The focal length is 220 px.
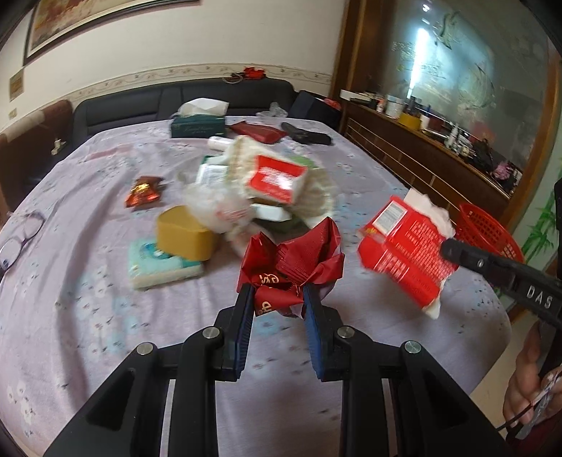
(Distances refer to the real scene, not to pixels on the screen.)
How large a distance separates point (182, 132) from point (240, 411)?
21.67 inches

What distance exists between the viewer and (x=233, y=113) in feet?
4.475

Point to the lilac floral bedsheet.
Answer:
[81,306]

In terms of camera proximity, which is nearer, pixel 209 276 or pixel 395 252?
pixel 395 252

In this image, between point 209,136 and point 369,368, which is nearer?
point 369,368

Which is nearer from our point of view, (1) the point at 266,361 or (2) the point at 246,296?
(2) the point at 246,296

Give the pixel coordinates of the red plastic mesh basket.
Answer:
(488,230)

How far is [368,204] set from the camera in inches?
14.06

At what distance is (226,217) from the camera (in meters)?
0.179

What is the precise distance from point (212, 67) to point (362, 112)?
1.165 m

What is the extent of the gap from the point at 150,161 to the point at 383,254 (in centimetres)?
44.1

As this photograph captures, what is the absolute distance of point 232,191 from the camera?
181 millimetres

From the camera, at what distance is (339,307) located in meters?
0.201

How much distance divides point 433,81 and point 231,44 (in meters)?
1.416

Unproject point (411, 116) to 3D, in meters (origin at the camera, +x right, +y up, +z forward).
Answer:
(0.555, 0.477, 0.738)

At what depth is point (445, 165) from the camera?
63.0 cm

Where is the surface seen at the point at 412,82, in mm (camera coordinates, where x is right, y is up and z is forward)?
(699, 779, 838)

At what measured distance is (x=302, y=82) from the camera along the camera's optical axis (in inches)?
61.36

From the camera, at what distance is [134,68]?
111.3 cm
